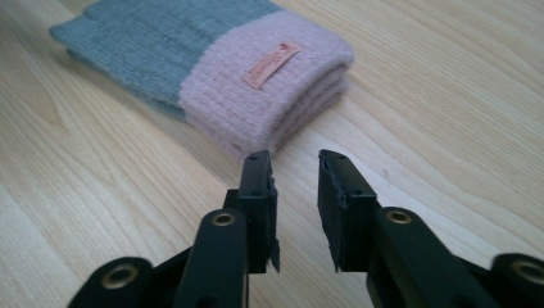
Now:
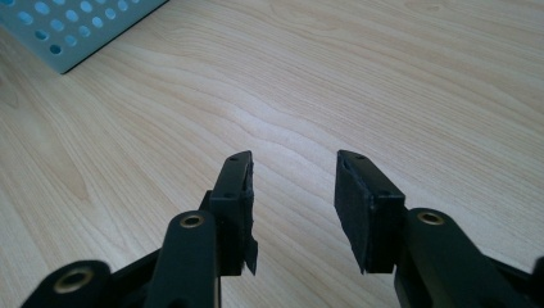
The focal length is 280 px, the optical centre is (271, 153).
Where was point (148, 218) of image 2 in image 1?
[139, 151]
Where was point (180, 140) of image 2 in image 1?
hidden
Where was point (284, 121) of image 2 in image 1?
hidden
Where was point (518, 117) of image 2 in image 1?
[530, 82]
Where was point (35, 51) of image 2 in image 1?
out of view
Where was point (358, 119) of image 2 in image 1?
[377, 67]
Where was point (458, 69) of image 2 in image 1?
[478, 28]
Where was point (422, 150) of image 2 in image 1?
[439, 105]
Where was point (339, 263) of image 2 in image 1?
hidden
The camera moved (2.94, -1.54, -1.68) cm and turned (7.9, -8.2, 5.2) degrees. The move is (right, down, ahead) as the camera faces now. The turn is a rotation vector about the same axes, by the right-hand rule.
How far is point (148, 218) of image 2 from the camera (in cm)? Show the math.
In image 1: (139, 151)
Lens distortion: small
With the camera's turn undone = (139, 151) rotated by (-7.9, 8.2, -5.2) degrees = (186, 199)
Shift in x = 186 - 148 = 38 px
Pixels from centre = 186 - 271 = -85 px
Depth = (focal length * move right - pixels from centre * move ahead) / shift = (280 * 2.94 - (-85) * (-1.68)) / 38 = (823.2 - 142.8) / 38 = 680.4 / 38 = 17.9 cm
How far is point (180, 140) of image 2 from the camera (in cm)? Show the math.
In image 1: hidden, so can't triangulate
Depth by eye ~ 20.5 cm
